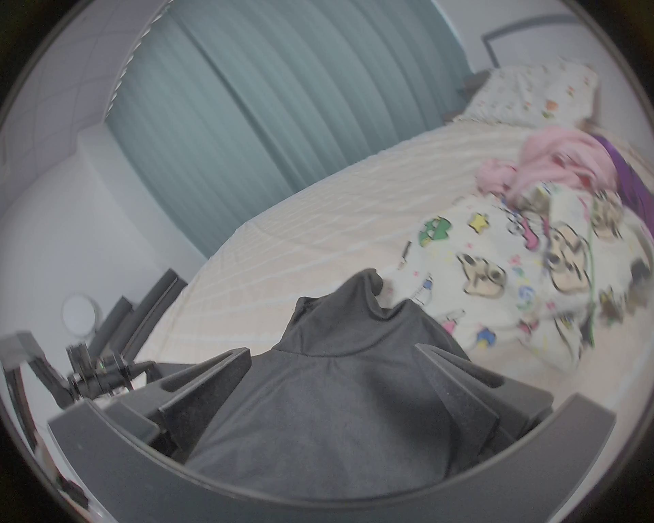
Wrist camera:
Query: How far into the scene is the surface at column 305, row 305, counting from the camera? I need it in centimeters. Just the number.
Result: 23.2
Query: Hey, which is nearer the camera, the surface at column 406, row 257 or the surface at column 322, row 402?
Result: surface at column 322, row 402
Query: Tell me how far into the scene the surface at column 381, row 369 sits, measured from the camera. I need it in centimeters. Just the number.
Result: 14.2
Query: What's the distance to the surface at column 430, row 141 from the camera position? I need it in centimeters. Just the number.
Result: 55.9
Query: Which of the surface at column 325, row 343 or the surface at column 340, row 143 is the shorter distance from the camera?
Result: surface at column 325, row 343
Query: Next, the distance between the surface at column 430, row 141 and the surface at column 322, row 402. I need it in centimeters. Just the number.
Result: 85.4
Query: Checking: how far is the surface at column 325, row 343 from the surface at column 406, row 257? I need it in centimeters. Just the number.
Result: 14.5
